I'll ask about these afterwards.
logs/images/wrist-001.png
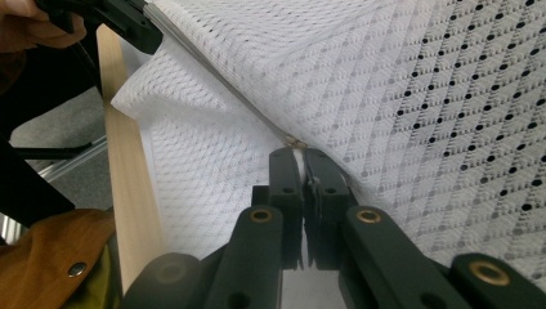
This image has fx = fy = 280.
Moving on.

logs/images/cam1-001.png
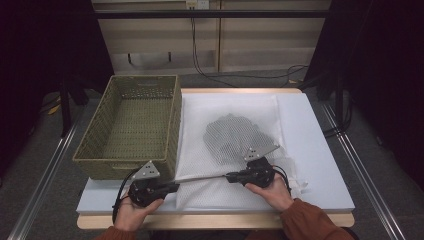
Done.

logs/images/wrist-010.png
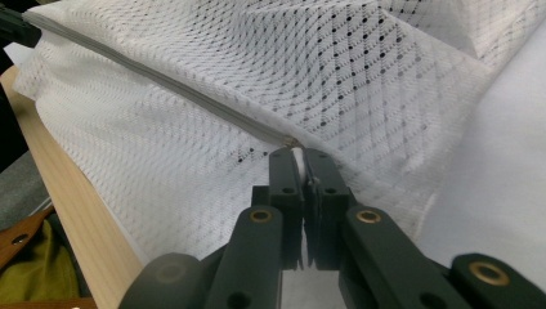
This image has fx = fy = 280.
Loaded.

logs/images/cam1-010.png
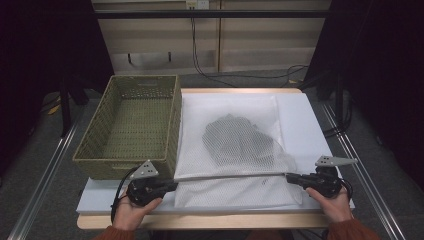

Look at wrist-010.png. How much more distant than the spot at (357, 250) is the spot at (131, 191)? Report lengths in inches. approx. 4.8 in
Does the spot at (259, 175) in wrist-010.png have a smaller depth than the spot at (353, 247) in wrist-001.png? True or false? false
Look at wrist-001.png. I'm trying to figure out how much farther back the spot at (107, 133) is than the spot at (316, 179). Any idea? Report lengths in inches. approx. 6.7 in
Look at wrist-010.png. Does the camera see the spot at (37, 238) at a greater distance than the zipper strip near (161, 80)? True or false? true
